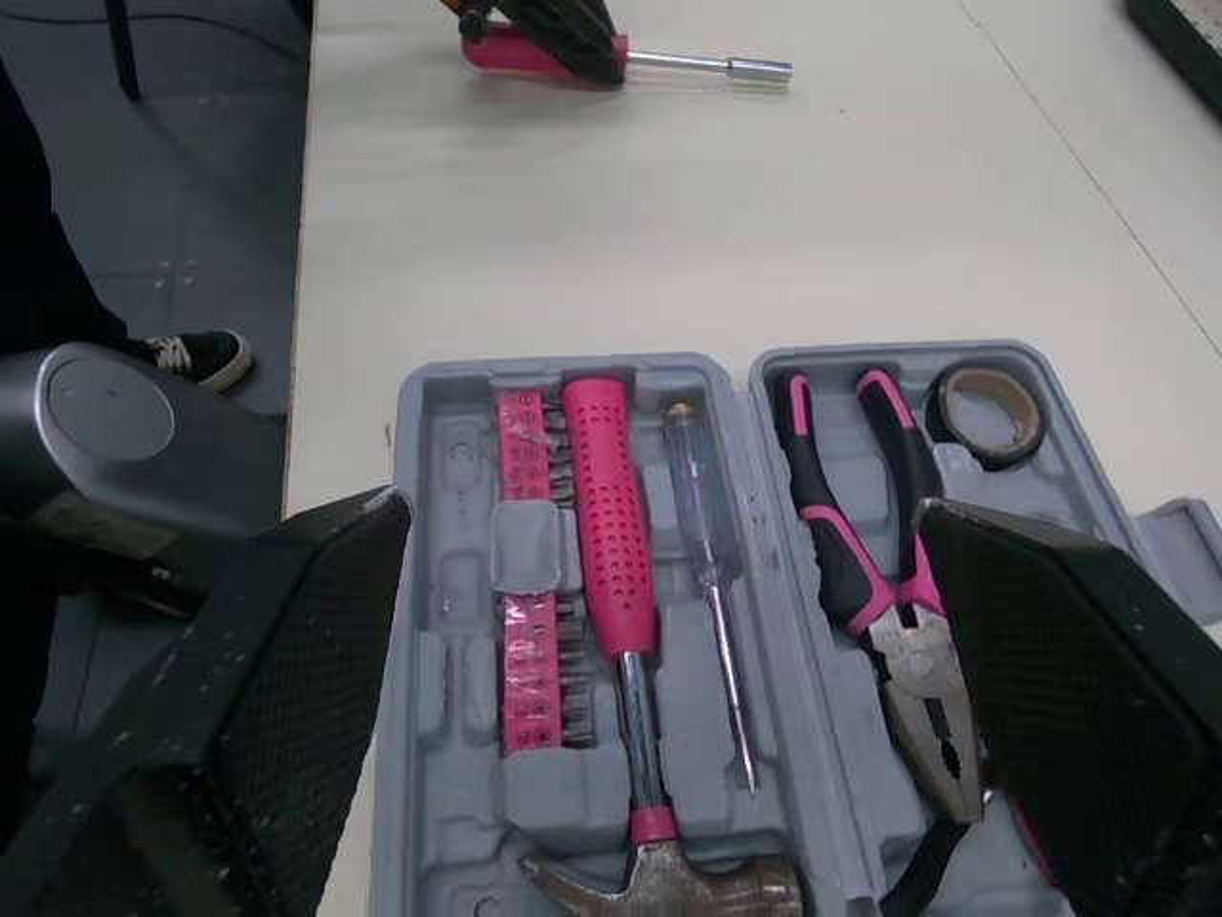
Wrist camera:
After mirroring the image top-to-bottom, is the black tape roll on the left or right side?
right

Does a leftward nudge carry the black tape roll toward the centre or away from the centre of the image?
toward the centre

